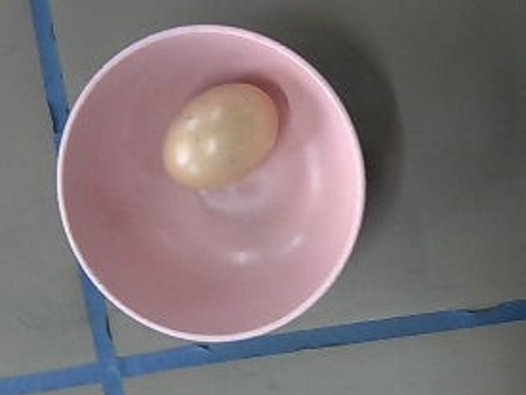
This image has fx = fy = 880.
Would a 20 cm slot accommodate the pink bowl widthwise?
=> Yes.
How wide is the tan-orange oval egg where the fingers would close on it?
=> Around 5.6 cm.
Estimate the real-world distance between the tan-orange oval egg at (222, 134) and the pink bowl at (204, 266).
=> Around 6.6 cm.
